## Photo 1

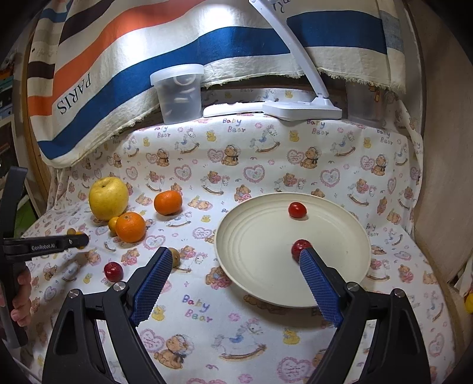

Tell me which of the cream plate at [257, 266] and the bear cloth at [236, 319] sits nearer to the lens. bear cloth
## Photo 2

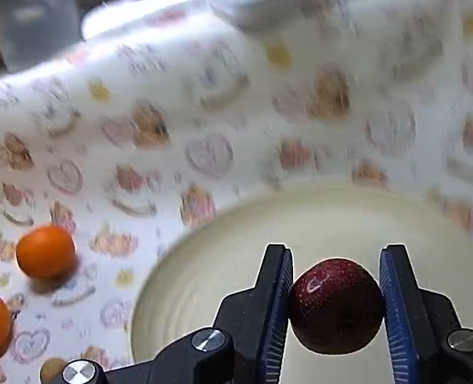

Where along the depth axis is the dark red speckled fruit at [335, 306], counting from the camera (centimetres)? 10.6
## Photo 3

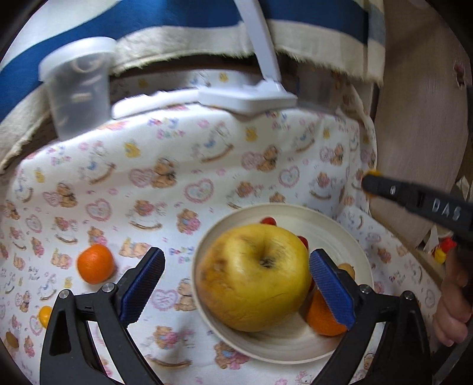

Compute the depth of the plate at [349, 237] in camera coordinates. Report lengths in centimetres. 19.5
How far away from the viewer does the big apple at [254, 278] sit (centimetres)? 10.3
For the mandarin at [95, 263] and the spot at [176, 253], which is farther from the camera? spot at [176, 253]
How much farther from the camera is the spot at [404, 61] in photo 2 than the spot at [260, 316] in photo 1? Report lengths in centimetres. 11.4
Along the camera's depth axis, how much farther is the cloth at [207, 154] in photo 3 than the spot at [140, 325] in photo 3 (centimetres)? 7.1
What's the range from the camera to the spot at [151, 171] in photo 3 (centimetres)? 18.0
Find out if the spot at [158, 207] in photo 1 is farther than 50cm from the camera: No
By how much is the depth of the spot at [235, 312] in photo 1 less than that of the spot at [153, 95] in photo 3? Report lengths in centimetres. 3.6
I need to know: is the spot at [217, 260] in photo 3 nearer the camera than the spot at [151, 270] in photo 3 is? No
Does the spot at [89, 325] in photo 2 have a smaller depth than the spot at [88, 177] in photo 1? Yes
